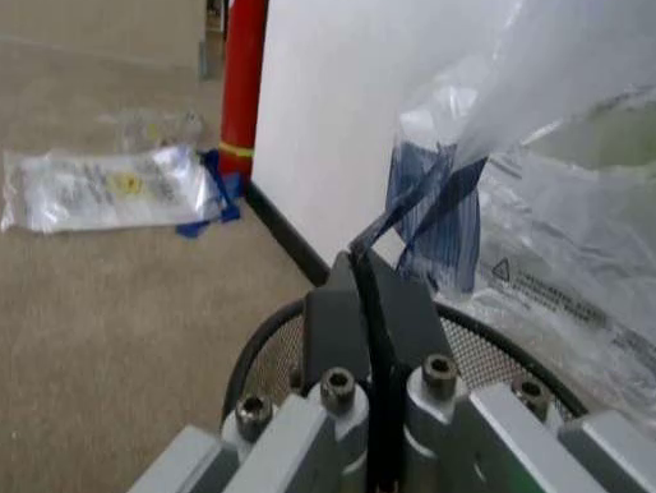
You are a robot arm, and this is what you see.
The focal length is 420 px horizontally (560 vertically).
Of the spot at pixel (98,83) and the spot at pixel (190,165), the camera is farther from the spot at pixel (98,83).
The spot at pixel (327,235) appears at a camera distance of 81.0 centimetres.
The estimated depth of the spot at pixel (42,136) from the camera is 107.8 centimetres.
Of the pair the spot at pixel (199,323) and the spot at pixel (338,402), the one farther out is the spot at pixel (199,323).
From where the picture was taken, the spot at pixel (419,399) is about 8.4 centimetres away.
